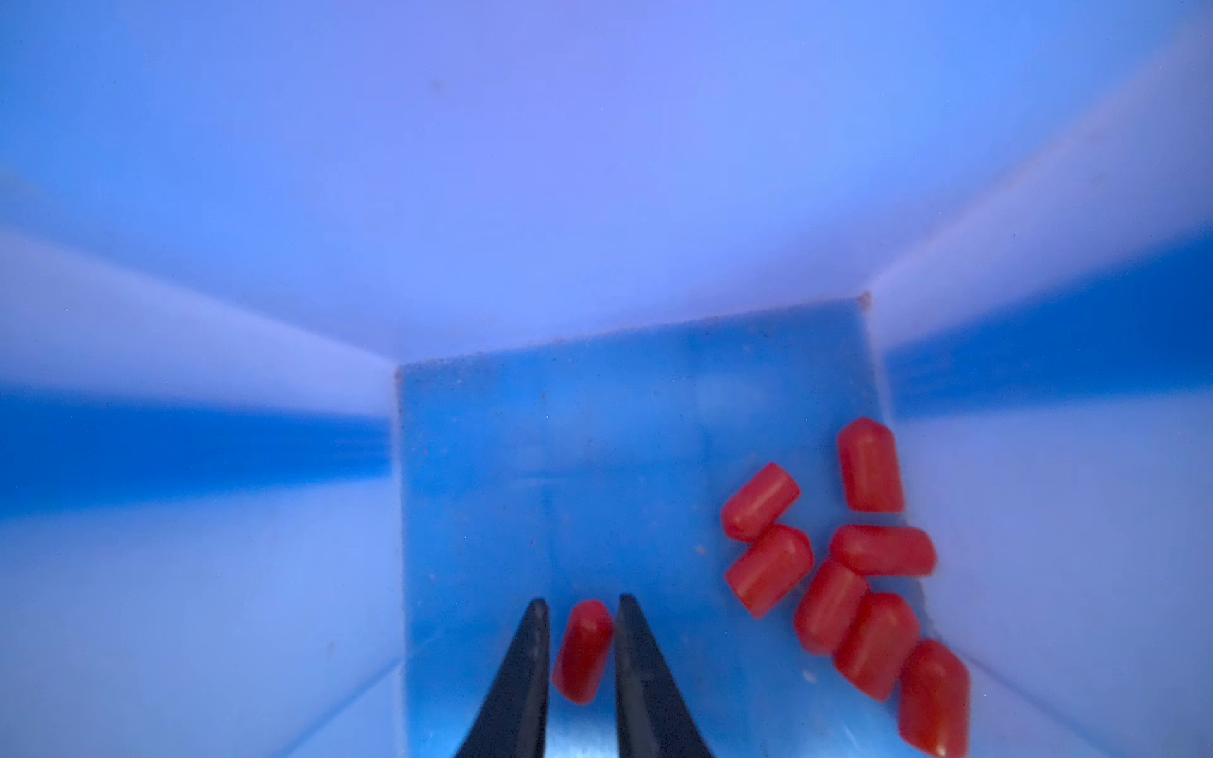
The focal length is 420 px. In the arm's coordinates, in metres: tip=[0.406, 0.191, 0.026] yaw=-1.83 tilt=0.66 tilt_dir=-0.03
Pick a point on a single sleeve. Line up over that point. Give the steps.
Single sleeve: at (583, 652)
Spot straight below the gripper: (597, 602)
Error right in the picture ≈ -0.003 m
Error up in the picture ≈ -0.010 m
Picture right, in the arm's axes = (cos(yaw), sin(yaw)) = (cos(-1.83), sin(-1.83)) = (-0.256, -0.967)
Picture up, in the arm's axes = (-sin(yaw), cos(yaw)) = (0.967, -0.256)
Move = error right × picture right + error up × picture up = -0.003 × (-0.256, -0.967) + (-0.010) × (0.967, -0.256) = (-0.009, 0.005) m
Target = tip + move = (0.406, 0.191) + (-0.009, 0.005) = (0.397, 0.196) m
Distance to move = √((-0.009)² + 0.005²) = 0.010 m
Lined up already (within 0.02 m)? 0.010 < 0.02, so yes
